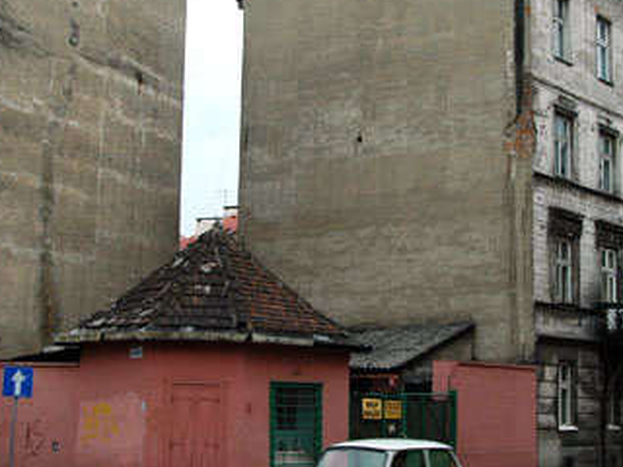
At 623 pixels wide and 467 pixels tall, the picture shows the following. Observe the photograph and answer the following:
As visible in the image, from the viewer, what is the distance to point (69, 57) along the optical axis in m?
34.2

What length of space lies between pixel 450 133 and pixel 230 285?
436 inches

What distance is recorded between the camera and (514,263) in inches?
1192

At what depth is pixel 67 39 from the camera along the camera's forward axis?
3421 cm

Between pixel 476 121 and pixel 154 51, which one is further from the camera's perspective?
pixel 154 51

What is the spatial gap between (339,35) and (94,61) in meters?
7.67

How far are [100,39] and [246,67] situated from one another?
507 cm

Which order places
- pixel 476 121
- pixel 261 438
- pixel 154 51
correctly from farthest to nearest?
pixel 154 51 → pixel 476 121 → pixel 261 438

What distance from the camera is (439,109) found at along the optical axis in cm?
3255

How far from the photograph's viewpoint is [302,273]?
35295mm

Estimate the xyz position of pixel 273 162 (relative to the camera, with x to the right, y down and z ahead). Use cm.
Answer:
(-123, -231, 3660)

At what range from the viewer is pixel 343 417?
2461 cm

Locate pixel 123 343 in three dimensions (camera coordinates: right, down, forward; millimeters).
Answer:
(-3777, 2213, 22761)

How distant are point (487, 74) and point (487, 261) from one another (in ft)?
17.5

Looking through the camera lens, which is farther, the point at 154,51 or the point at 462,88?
the point at 154,51

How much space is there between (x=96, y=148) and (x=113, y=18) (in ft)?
14.5

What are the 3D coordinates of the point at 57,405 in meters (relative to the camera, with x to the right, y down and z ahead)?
(-5.45, 3.70, 24.30)

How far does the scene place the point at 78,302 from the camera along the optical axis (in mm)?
34102

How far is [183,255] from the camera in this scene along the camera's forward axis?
24.6 meters

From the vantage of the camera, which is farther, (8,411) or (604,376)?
(604,376)

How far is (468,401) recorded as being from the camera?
2715 centimetres

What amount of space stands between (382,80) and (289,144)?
13.2ft

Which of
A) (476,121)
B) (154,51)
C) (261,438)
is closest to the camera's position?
(261,438)
